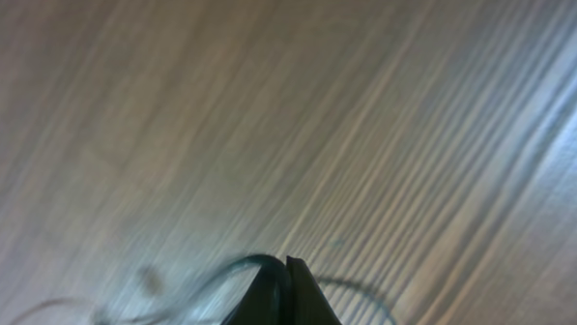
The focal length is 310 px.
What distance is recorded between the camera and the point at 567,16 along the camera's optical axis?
243 mm

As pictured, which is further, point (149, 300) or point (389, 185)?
point (149, 300)

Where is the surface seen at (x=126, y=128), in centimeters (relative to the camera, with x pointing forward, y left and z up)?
(30.1, 15.8, 3.3)

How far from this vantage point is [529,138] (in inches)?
9.74

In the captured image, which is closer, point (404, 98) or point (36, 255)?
point (404, 98)

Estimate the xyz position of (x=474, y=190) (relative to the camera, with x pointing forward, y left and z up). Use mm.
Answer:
(254, -150, -22)

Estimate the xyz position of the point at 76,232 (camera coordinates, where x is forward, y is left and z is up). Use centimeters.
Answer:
(31.0, 21.2, -7.0)

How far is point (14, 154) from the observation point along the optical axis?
321 millimetres

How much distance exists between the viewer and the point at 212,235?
288 millimetres

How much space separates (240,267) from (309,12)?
0.773ft

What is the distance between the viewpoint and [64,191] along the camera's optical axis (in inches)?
12.28

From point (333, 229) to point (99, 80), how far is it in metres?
0.268

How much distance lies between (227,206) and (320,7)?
0.195 m

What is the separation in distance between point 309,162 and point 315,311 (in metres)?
0.215

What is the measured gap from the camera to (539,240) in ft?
0.809

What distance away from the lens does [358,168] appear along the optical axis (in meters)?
0.268

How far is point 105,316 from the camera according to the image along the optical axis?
305 millimetres

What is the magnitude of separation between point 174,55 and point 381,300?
0.287 meters

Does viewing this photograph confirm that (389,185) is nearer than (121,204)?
Yes

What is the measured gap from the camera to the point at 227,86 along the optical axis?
0.285 metres

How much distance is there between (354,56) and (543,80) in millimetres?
149
